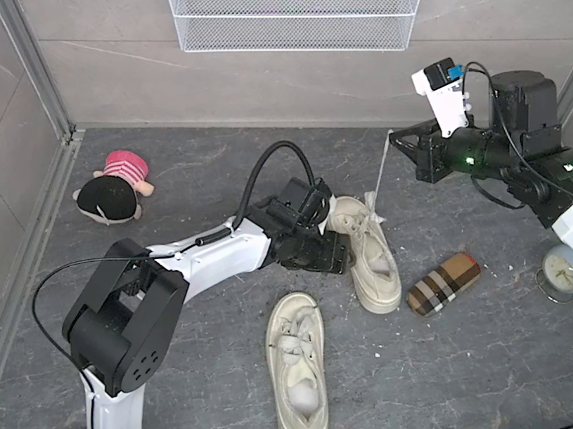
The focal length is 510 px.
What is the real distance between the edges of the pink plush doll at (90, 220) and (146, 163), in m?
0.168
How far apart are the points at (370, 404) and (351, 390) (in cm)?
3.7
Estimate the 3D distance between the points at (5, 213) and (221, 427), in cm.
60.8
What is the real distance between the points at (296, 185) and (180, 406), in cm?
41.7
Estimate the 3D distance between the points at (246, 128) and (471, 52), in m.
0.535
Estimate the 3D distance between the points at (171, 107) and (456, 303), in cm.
76.0
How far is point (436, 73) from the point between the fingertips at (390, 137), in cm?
13.7
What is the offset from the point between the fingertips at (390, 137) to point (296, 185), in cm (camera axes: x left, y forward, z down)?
13.5, 2.0, 6.9
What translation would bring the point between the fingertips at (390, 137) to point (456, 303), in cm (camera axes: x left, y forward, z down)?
-16.1, 20.0, 29.1
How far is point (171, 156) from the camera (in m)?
1.184
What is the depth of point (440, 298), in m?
0.922
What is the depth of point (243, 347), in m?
0.893
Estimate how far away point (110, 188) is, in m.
0.999
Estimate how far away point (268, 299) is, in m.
0.949
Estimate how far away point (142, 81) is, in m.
1.172
